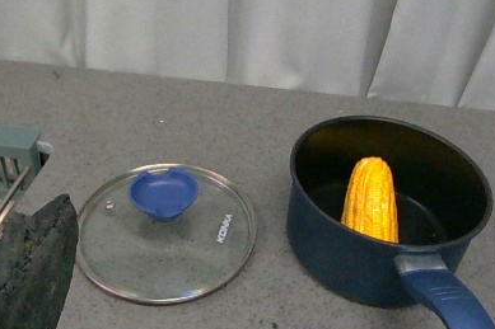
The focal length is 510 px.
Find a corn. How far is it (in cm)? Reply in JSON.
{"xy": [369, 210], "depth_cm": 42.5}
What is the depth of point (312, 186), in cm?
52.1
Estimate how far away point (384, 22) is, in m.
0.657
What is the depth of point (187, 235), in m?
0.478
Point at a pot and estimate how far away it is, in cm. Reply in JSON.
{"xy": [443, 189], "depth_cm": 49.0}
